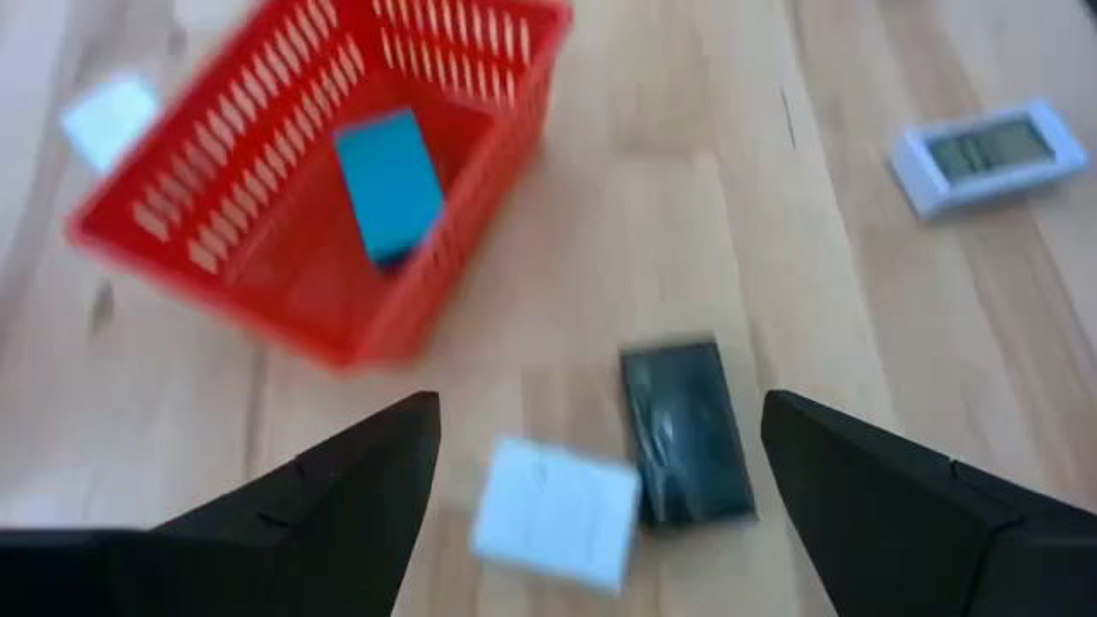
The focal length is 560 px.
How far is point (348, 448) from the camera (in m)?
0.078
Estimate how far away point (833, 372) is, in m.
0.203
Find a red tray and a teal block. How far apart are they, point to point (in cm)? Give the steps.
Red tray: pixel (225, 257), depth ≈ 22.0 cm
Teal block: pixel (389, 182), depth ≈ 21.8 cm
Difference in the image plane ≈ 7.3 cm
Depth difference = 22.0 - 21.8 = 0.2 cm
Distance = √(difference in the image plane² + depth difference²) = √(7.3² + 0.2²) = 7.3 cm
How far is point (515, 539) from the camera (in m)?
0.166
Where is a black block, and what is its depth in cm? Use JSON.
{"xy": [684, 434], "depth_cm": 18.0}
